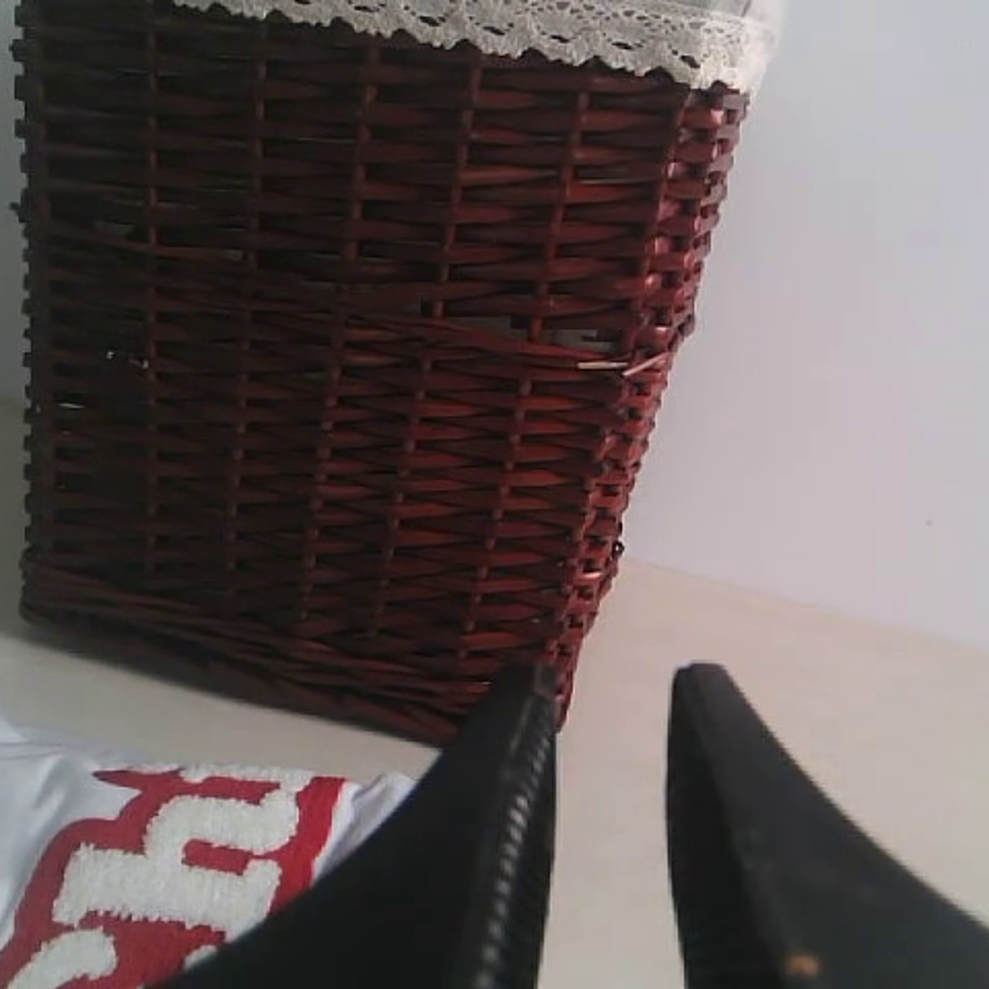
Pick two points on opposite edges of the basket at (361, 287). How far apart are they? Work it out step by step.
Actual span ≈ 27.6 cm
Edges: (30, 330), (652, 421)
Span in pixels = √((652 − 30)² + (421 − 330)²) = 629 px
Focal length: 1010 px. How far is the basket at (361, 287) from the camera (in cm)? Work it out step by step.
Distance from the camera = focal length × actual span ÷ span in pixels = 1010 × 27.6 ÷ 629 = 44.3 cm
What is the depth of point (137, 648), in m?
0.494
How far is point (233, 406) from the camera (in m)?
0.442
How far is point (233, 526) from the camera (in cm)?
46.2
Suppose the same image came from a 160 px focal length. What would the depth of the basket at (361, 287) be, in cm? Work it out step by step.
Distance from the camera = focal length × actual span ÷ span in pixels = 160 × 27.6 ÷ 629 = 7.0 cm
